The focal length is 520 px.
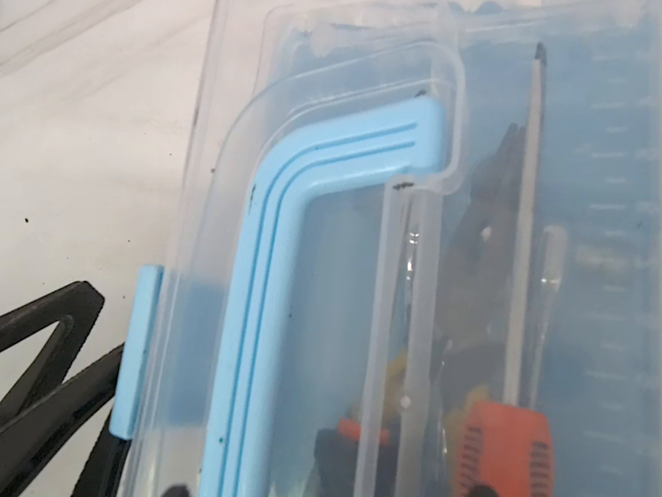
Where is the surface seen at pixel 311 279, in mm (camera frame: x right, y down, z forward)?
(-5, 7, 134)

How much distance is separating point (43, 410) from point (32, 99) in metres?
0.31

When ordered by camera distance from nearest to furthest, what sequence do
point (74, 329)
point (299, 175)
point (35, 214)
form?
1. point (299, 175)
2. point (74, 329)
3. point (35, 214)

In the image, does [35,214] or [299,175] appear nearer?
[299,175]

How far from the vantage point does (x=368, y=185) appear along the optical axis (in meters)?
0.13

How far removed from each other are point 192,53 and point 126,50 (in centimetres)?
5.9

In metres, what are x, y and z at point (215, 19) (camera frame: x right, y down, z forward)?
(-0.075, -0.138, 0.328)

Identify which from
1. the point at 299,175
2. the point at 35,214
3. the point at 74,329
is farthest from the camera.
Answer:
the point at 35,214

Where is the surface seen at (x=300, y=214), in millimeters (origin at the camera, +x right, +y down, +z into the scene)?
(-8, -9, 135)

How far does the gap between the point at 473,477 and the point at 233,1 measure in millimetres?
295

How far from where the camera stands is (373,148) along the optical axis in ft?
0.42

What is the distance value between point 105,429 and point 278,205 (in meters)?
0.10

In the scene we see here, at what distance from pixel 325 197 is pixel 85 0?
35.5 cm

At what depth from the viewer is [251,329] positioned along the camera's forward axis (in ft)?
0.44

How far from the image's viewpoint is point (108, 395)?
16.5 cm

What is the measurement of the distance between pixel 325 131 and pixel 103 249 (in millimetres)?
241

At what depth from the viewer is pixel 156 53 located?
0.34 metres

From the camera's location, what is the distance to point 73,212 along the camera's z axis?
34.6cm

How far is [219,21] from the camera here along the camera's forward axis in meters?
0.33

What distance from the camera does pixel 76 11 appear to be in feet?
1.28

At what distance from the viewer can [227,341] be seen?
136 mm

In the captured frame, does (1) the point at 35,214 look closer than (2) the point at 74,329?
No
